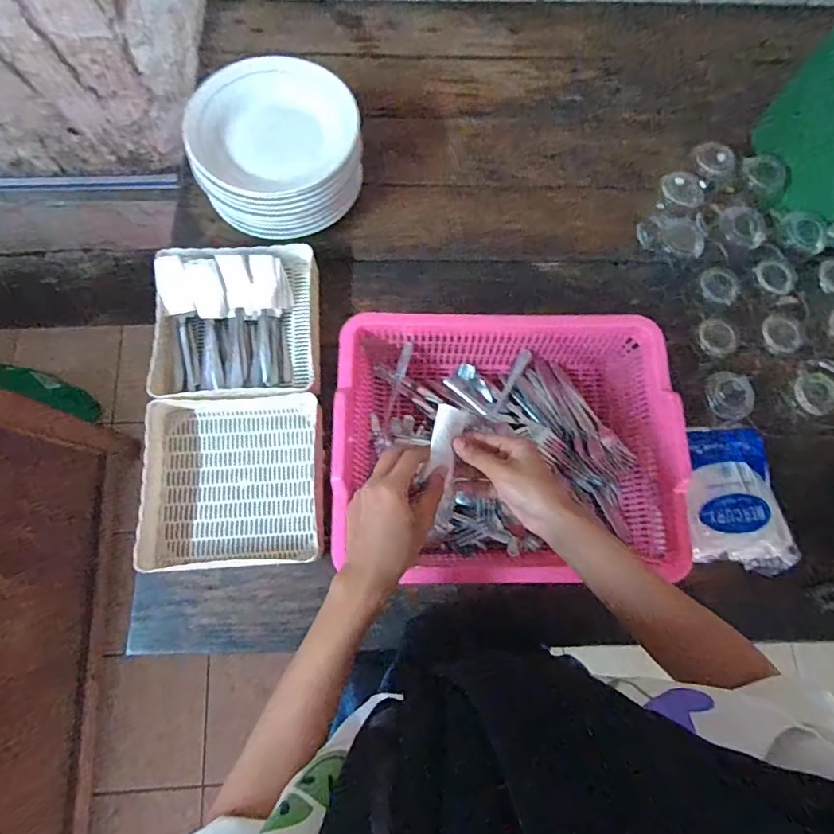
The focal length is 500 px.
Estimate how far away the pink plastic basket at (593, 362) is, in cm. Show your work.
Endpoints: (332, 452), (690, 452)
Physical size ≈ 43.9 cm
Size in pixels = 690 - 332 = 358 px
Distance from the camera = focal length · physical size / size in pixels = 500 · 43.9 / 358 = 61.3 cm
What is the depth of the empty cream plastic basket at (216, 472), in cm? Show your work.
Endpoints: (140, 485), (323, 485)
Physical size ≈ 23.2 cm
Size in pixels = 323 - 140 = 183 px
Distance from the camera = focal length · physical size / size in pixels = 500 · 23.2 / 183 = 63.4 cm
